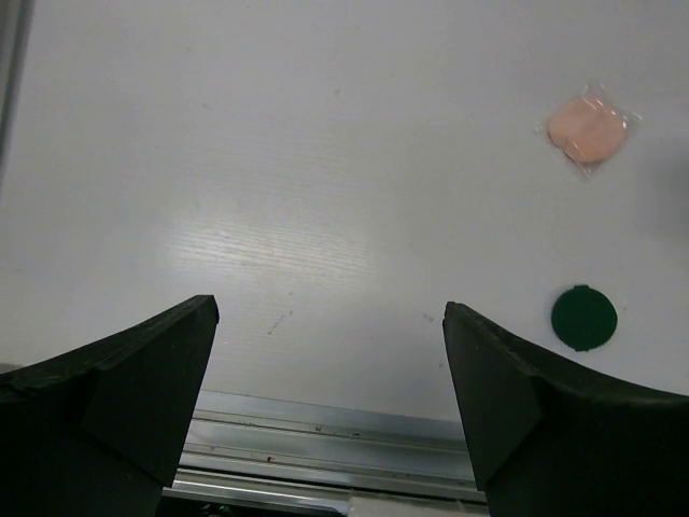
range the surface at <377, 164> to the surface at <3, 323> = 35.2cm
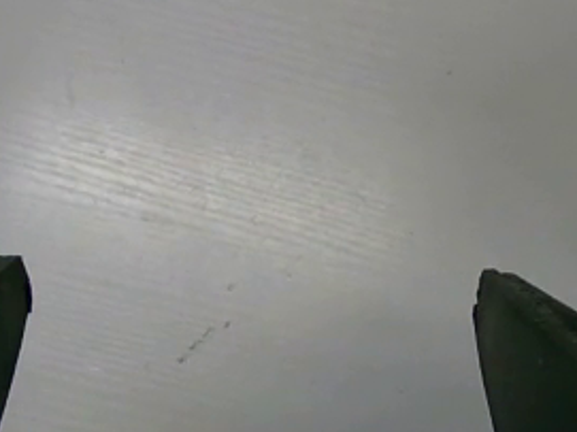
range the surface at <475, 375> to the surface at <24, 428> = 19.3cm
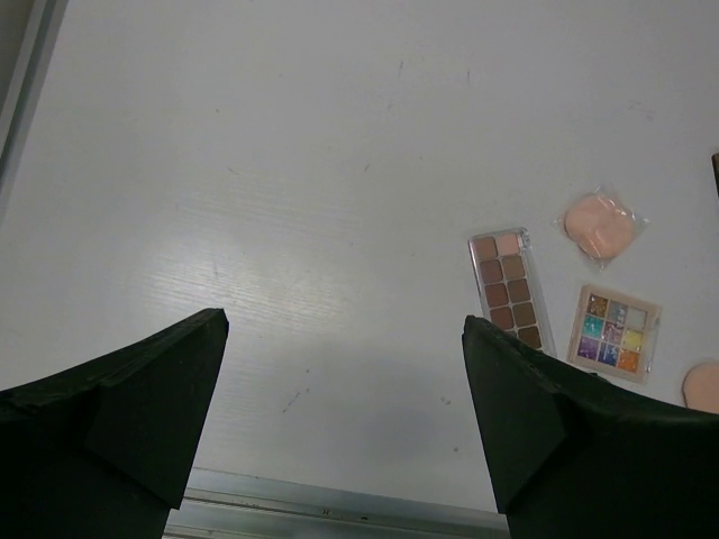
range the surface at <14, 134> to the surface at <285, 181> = 23.6cm
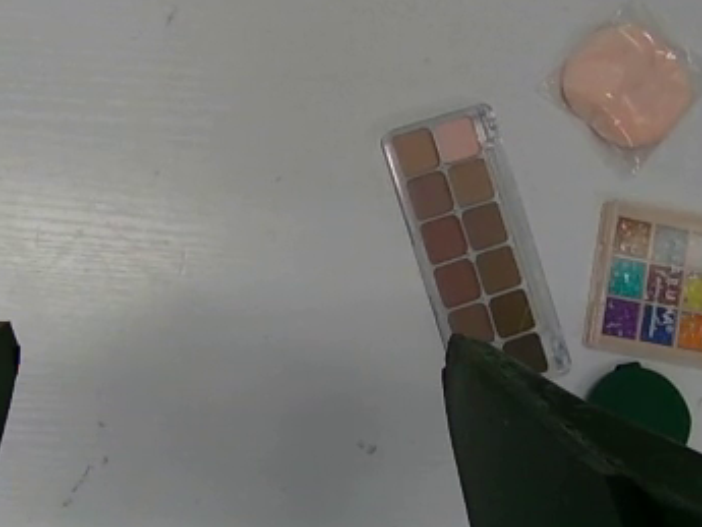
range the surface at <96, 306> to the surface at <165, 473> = 7.9cm
